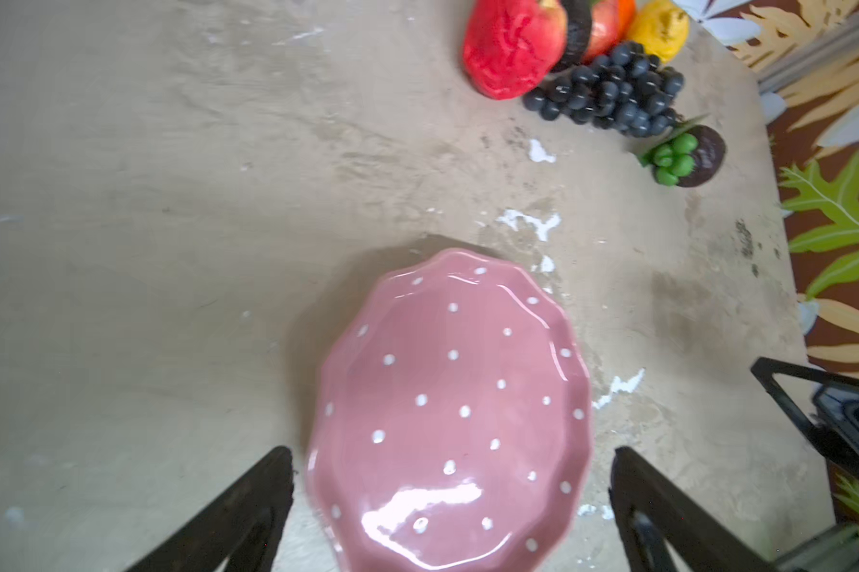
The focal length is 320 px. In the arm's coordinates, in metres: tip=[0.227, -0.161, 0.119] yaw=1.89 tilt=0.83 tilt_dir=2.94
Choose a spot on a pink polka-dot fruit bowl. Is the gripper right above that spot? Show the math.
Pink polka-dot fruit bowl: at (449, 450)
Going straight down, the gripper lands at: (362, 416)
Offset right in the image ≈ 0.058 m
Offset up in the image ≈ -0.023 m
Image right, in the arm's axes = (cos(yaw), sin(yaw)) = (cos(1.89), sin(1.89)) = (-0.314, 0.949)
Image up, in the arm's axes = (-sin(yaw), cos(yaw)) = (-0.949, -0.314)
Move = offset right * image right + offset up * image up = 0.058 * (-0.314, 0.949) + (-0.023) * (-0.949, -0.314) = (0.004, 0.062) m
Target = tip + move = (0.227, -0.161) + (0.004, 0.062) = (0.231, -0.099) m
Distance to move = sqrt(0.004^2 + 0.062^2) = 0.062 m
Lined up (within 0.02 m)? 0.062 >= 0.02, so no
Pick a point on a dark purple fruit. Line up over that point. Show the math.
Dark purple fruit: at (561, 88)
Going straight down, the gripper lands at: (362, 416)
Offset right in the image ≈ 0.144 m
Offset up in the image ≈ 0.242 m
Image right, in the arm's axes = (cos(yaw), sin(yaw)) = (cos(1.89), sin(1.89)) = (-0.314, 0.949)
Image up, in the arm's axes = (-sin(yaw), cos(yaw)) = (-0.949, -0.314)
Move = offset right * image right + offset up * image up = 0.144 * (-0.314, 0.949) + 0.242 * (-0.949, -0.314) = (-0.275, 0.061) m
Target = tip + move = (0.227, -0.161) + (-0.275, 0.061) = (-0.048, -0.100) m
Distance to move = sqrt((-0.275)^2 + 0.061^2) = 0.282 m
Lined up already (within 0.02 m)? 0.282 >= 0.02, so no
